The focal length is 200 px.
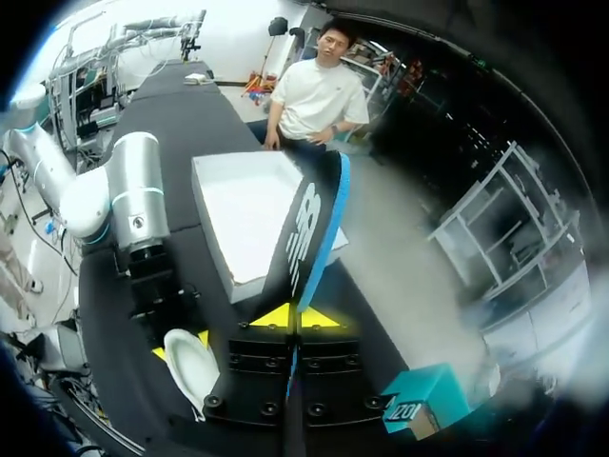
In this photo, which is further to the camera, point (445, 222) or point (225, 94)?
point (225, 94)

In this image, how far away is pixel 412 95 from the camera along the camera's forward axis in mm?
2526

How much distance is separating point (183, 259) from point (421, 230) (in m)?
2.75

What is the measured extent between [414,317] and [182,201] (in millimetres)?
1919

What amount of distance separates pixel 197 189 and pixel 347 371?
502 mm

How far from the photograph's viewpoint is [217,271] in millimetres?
418

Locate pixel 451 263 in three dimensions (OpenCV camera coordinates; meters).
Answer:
(2.163, 0.457, 2.205)

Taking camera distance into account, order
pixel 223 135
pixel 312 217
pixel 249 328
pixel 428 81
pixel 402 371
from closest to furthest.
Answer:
1. pixel 249 328
2. pixel 312 217
3. pixel 402 371
4. pixel 223 135
5. pixel 428 81

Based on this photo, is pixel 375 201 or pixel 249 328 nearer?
pixel 249 328

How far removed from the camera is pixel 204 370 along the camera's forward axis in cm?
26.3

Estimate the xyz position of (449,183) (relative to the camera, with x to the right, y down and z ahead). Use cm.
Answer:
(308.6, -97.0, 316.1)

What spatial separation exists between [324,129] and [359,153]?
2.27 m

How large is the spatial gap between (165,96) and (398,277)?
2.44m

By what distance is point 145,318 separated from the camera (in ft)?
0.76

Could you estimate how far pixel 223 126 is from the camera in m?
0.82

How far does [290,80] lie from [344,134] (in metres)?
2.27

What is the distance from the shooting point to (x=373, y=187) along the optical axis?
2.59m

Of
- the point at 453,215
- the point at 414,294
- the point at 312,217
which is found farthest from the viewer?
the point at 453,215

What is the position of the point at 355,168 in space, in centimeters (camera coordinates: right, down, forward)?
(83.9, -92.2, 277.4)

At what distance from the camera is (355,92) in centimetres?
94.3

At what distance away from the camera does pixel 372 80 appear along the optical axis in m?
2.34

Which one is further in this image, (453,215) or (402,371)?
(453,215)

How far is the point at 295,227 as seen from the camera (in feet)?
0.42
